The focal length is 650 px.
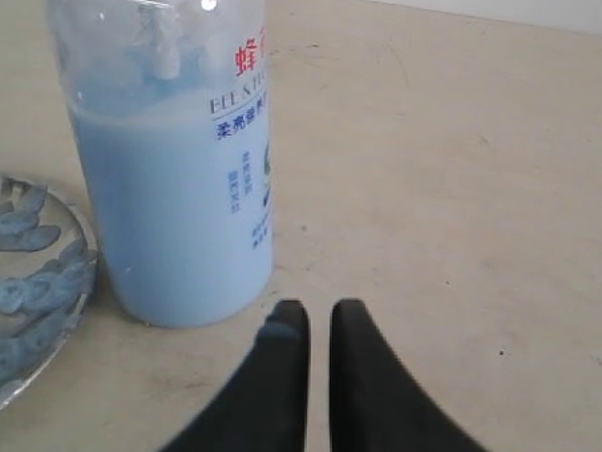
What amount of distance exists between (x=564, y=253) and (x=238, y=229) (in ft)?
0.602

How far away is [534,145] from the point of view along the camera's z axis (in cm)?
43.6

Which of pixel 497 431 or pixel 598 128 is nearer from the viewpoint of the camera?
pixel 497 431

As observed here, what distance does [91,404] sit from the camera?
29.8 cm

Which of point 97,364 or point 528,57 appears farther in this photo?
point 528,57

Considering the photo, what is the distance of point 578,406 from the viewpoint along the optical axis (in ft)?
0.942

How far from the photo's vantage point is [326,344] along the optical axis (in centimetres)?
10.9

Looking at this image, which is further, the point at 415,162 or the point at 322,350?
the point at 415,162

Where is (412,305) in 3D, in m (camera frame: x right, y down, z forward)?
(0.056, 0.040, 0.332)

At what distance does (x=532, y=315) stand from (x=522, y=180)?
0.113 metres

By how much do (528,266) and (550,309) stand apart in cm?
3.0

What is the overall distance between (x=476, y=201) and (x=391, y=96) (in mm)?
133

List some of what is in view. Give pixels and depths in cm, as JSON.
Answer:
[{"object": "table", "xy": [542, 172], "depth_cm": 41.3}, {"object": "blue bottle", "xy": [170, 172], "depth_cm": 26.4}]

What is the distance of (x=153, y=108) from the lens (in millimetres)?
246

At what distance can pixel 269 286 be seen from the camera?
1.128 feet

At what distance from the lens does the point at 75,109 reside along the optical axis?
26.2 centimetres

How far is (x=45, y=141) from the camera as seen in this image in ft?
1.475

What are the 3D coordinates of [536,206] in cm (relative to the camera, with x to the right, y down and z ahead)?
(14.0, -1.1, 38.7)
